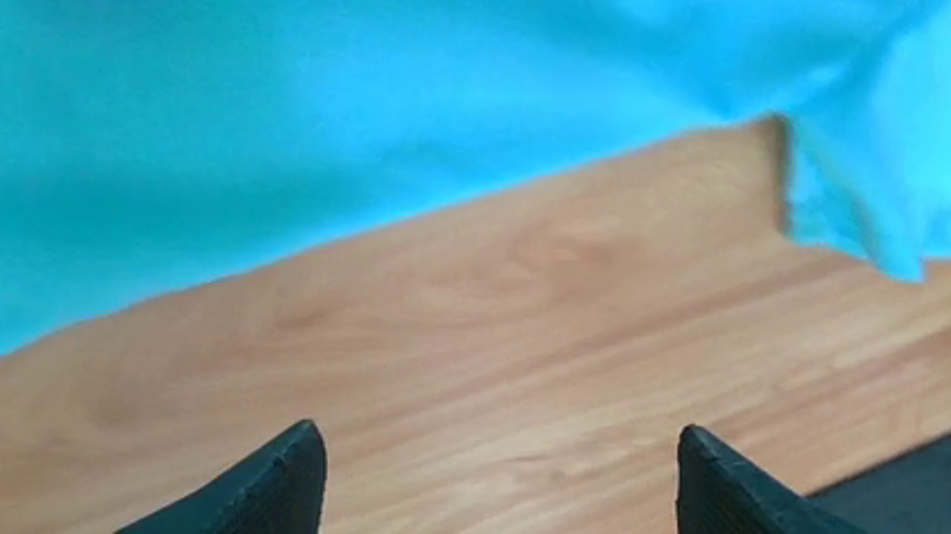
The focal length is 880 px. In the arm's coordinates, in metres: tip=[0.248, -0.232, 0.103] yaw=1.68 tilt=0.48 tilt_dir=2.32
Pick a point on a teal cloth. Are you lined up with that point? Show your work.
Teal cloth: at (126, 39)
Spot straight below the gripper: (362, 224)
Error right in the picture ≈ -0.045 m
Error up in the picture ≈ 0.050 m
Picture right, in the arm's axes = (cos(yaw), sin(yaw)) = (cos(1.68), sin(1.68)) = (-0.109, 0.994)
Picture up, in the arm's axes = (-sin(yaw), cos(yaw)) = (-0.994, -0.109)
Move = error right × picture right + error up × picture up = -0.045 × (-0.109, 0.994) + 0.050 × (-0.994, -0.109) = (-0.045, -0.050) m
Target = tip + move = (0.248, -0.232) + (-0.045, -0.050) = (0.203, -0.282) m
Distance to move = √((-0.045)² + (-0.050)²) = 0.067 m
Lined up (within 0.02 m)? 0.067 ≥ 0.02, so no
